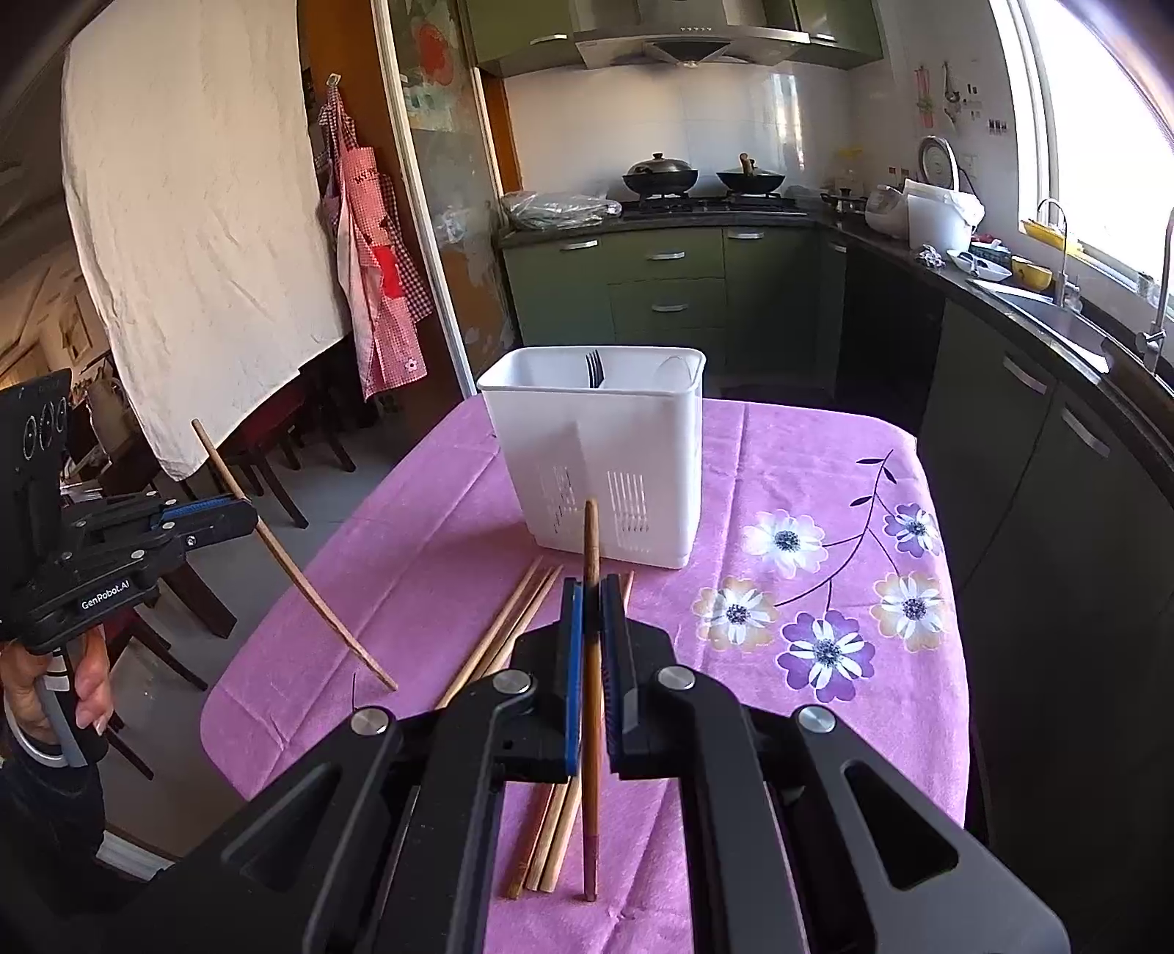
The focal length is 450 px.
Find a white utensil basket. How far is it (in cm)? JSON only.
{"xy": [621, 442], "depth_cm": 27.4}
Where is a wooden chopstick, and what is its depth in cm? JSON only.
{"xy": [515, 601], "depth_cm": 34.3}
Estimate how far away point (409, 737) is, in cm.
6.9
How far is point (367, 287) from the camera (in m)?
1.124
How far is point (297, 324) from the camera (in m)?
1.000
